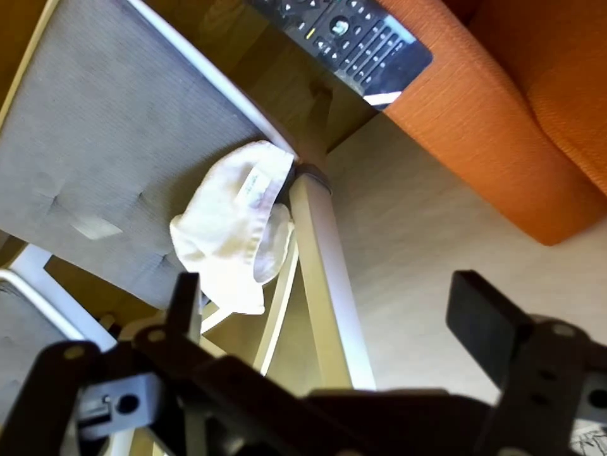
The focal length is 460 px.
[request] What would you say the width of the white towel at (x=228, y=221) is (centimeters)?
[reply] Close to 14.3 cm.
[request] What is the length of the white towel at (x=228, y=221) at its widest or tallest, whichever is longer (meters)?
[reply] I make the white towel at (x=228, y=221) about 0.229 m.
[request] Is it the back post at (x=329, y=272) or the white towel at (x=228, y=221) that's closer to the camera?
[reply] The back post is closest.
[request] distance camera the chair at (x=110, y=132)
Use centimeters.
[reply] It's about 63.4 cm away.
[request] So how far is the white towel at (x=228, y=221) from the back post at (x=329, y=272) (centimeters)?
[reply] Approximately 16.5 cm.
